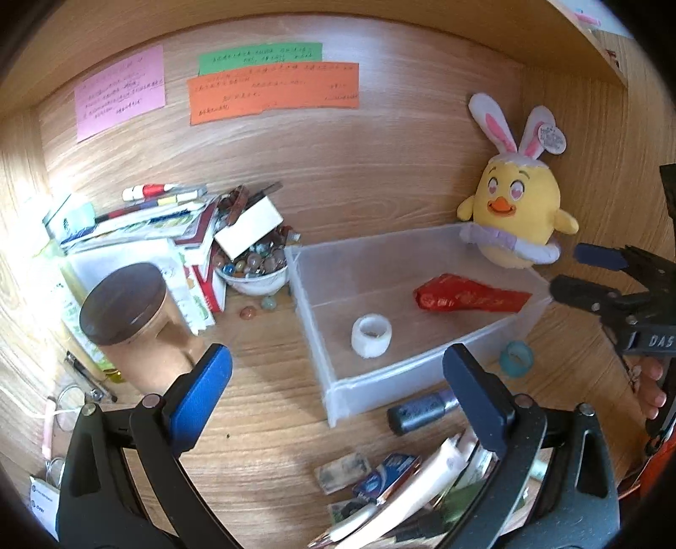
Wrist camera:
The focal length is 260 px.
> Looking at the front of a transparency of this image, is the red packet located at (447, 292) on the right or left of the tan mug?
Right.
> After a quarter turn to the right, which edge would the red packet located at (447, 292) be closer to, the bottom or top?
Bottom.
> Which of the two gets the larger horizontal pixel coordinate, the white tape roll or the tan mug?
The white tape roll.
> If a portrait-mode effect kept the foreground crisp and blurred the background, which of the red packet located at (447, 292) or the tan mug would end up blurrier?
The red packet.
> Judging sizes from this photo as if everything were the same distance away, would you underestimate or overestimate the size of the tan mug relative to the white tape roll?
Overestimate.
